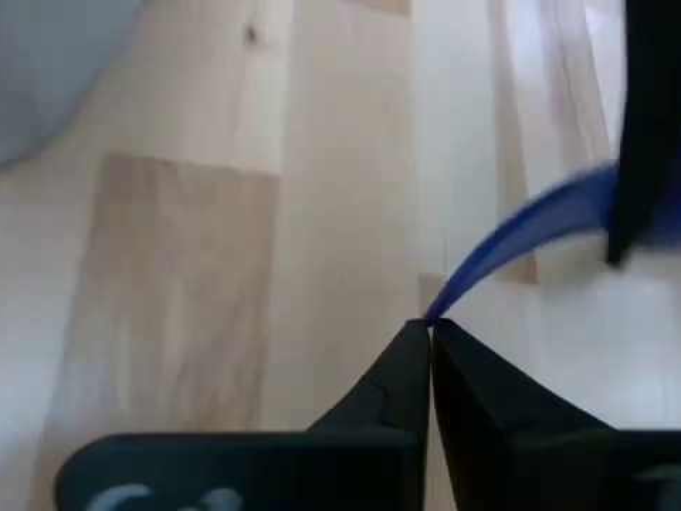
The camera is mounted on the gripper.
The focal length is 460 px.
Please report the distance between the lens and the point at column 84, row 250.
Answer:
0.119m
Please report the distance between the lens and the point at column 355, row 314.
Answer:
0.130m
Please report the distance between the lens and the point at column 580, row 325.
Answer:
0.147m
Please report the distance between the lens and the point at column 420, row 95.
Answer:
0.161m
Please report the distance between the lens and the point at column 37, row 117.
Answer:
0.127m
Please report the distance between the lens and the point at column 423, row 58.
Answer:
0.167m
